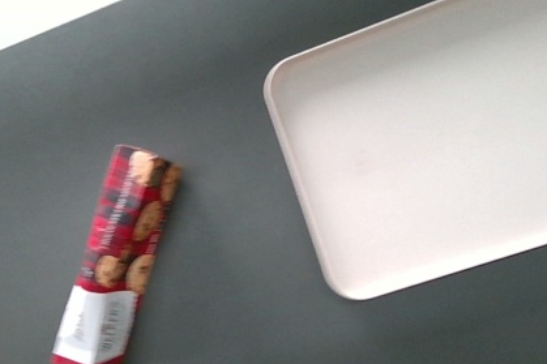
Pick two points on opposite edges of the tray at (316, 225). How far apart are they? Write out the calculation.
Physical size ≈ 26.1 cm
Opposite edges: (440, 0), (524, 251)
Size in the image = √((524 - 440)² + (251 - 0)²) = 265 px
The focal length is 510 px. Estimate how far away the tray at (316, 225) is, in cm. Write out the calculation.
Depth = focal length × physical size / size in the image = 510 × 26.1 / 265 = 50.2 cm
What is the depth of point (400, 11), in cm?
51.0
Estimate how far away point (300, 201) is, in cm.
52.0
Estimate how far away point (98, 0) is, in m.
0.58
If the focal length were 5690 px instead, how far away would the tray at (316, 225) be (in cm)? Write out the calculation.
Depth = focal length × physical size / size in the image = 5690 × 26.1 / 265 = 560.4 cm
